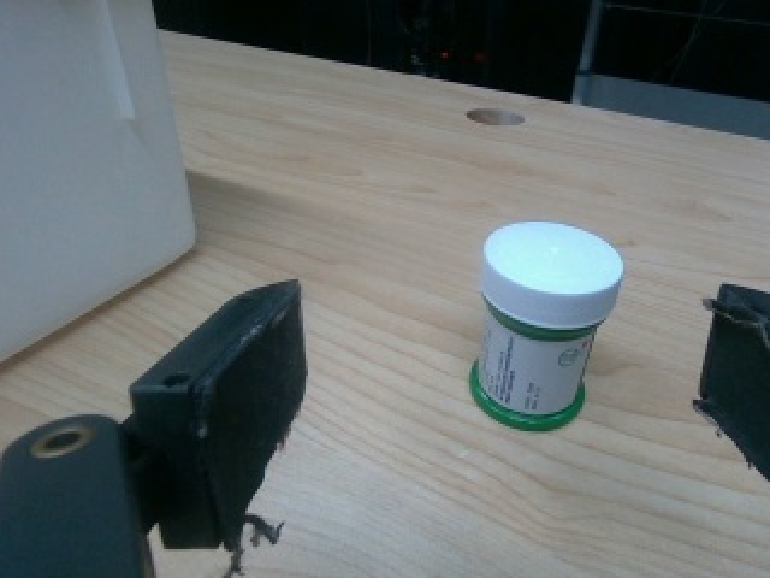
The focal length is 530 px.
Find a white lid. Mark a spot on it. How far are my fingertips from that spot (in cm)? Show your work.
Where the fingertips would meet: at (492, 319), depth ≈ 11.2 cm
White lid: at (552, 266), depth ≈ 14.7 cm
Forward = object depth − fingertip depth = 14.7 − 11.2 = 3.5 cm
Right of the fingertips ≈ 1.9 cm
Down from the fingertips ≈ -1.3 cm
Straight-line distance = √(forward² + right² + down²) = √(3.5² + 1.9² + (-1.3)²) = 4.2 cm
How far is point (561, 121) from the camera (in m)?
0.449
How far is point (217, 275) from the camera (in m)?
0.226
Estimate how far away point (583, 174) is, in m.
0.352
